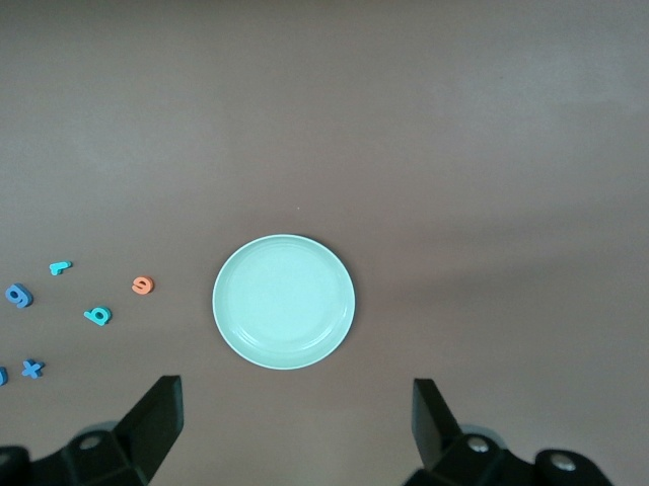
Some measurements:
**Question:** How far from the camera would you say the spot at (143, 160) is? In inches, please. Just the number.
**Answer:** 20.9

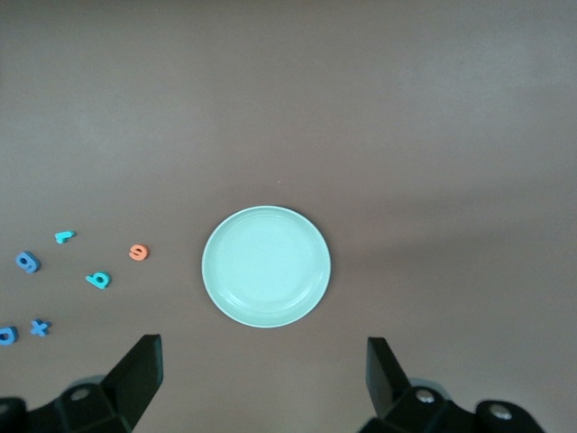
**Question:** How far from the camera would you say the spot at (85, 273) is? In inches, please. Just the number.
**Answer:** 22.1

